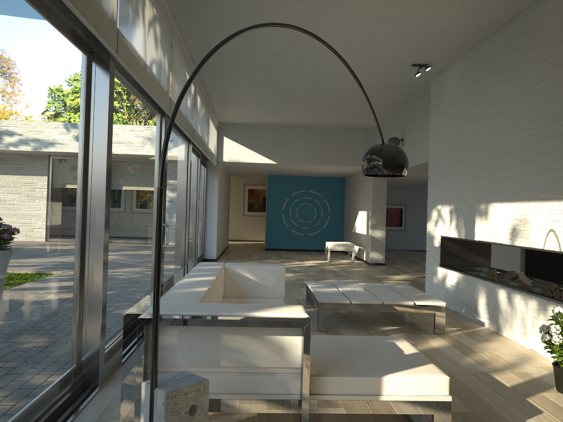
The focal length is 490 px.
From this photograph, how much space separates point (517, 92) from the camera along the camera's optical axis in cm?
457

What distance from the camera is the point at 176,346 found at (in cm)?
225

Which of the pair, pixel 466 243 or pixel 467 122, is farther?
pixel 466 243

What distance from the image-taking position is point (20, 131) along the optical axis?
220 centimetres

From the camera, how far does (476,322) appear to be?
206 inches

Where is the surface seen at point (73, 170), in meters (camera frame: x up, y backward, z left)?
(0.20, -2.85, 1.22)

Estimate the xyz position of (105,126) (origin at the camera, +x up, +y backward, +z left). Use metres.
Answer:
(0.49, -3.04, 1.10)

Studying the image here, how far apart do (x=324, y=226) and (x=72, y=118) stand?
38.6 feet

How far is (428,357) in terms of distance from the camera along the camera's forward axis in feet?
12.8

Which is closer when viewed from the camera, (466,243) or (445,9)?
(445,9)

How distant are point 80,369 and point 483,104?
181 inches

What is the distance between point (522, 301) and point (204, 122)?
5.55 meters

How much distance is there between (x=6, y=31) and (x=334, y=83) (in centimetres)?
562

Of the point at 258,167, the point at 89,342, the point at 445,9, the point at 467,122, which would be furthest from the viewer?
the point at 258,167

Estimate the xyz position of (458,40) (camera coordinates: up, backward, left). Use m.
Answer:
(1.78, -5.31, -1.92)

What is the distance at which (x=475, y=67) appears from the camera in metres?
5.50

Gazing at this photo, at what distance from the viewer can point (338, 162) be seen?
10.9 m

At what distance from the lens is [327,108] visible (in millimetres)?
8930

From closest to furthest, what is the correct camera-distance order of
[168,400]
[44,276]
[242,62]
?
[168,400], [44,276], [242,62]

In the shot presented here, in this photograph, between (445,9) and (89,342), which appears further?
(445,9)

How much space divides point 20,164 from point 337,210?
40.8 feet

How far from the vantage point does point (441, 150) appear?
646 cm

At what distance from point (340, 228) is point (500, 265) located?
5.83 meters
